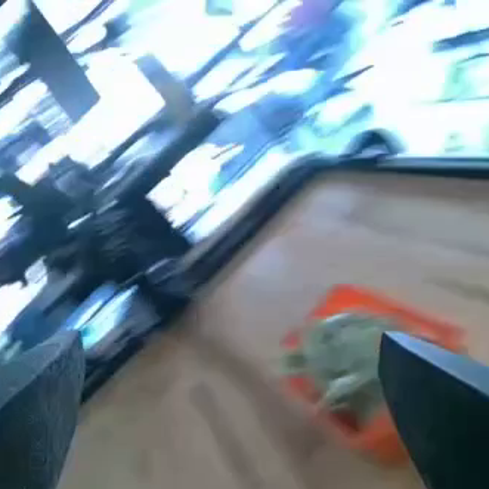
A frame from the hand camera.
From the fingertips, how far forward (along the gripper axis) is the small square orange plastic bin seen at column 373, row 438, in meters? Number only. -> 0.196
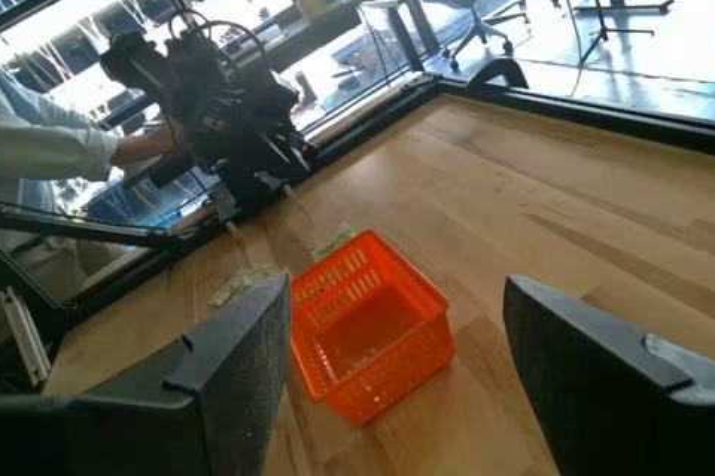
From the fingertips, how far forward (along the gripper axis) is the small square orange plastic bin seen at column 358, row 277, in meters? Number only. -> 0.313
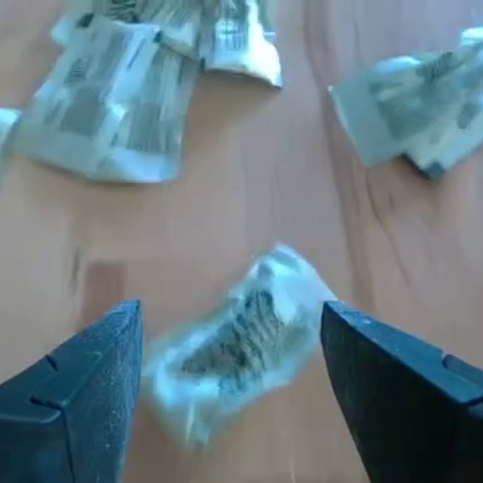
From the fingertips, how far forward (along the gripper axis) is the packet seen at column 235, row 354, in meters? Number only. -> 0.010
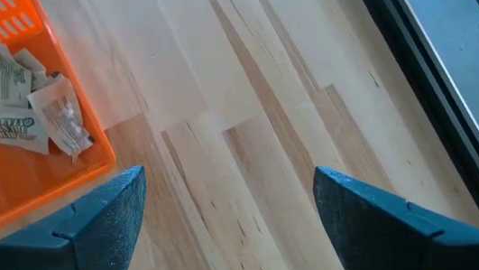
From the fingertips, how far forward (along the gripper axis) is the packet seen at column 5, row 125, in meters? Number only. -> 0.113
